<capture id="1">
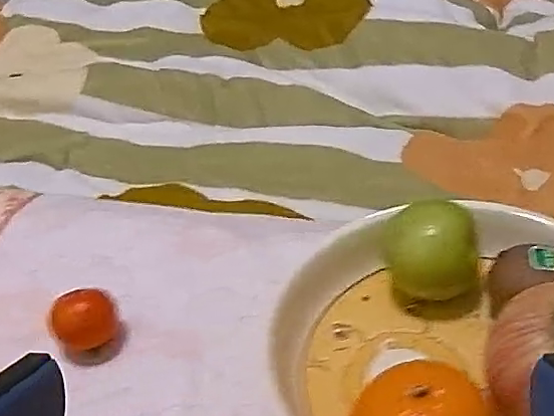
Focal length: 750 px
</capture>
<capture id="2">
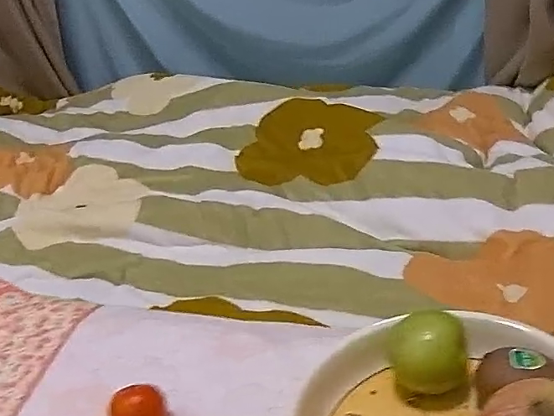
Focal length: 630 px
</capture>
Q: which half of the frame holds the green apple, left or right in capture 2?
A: Right
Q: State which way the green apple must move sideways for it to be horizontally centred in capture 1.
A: Left
